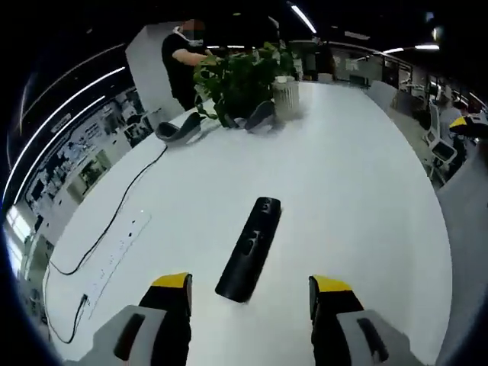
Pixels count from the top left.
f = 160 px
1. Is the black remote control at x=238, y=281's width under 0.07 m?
yep
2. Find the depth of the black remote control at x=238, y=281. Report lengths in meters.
The black remote control at x=238, y=281 sits about 0.162 m away.
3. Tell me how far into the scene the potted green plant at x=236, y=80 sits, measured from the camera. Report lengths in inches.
Close to 15.1 in.
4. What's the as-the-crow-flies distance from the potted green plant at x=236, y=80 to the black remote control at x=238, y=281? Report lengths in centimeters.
I get 49.0 cm.
